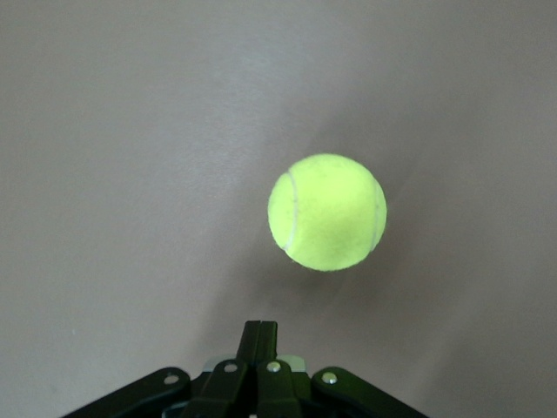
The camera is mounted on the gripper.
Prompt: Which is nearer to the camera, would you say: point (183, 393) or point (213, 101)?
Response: point (183, 393)

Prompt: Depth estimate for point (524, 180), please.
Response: around 8.0 inches

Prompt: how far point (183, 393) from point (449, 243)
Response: around 6.8 inches

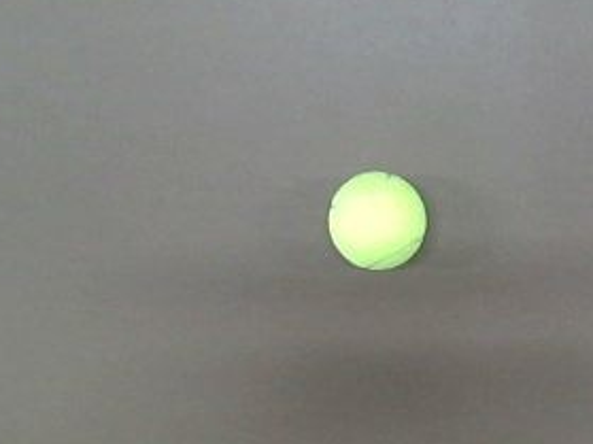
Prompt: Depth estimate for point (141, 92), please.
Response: around 23.1 inches

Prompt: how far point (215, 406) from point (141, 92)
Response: around 9.1 inches

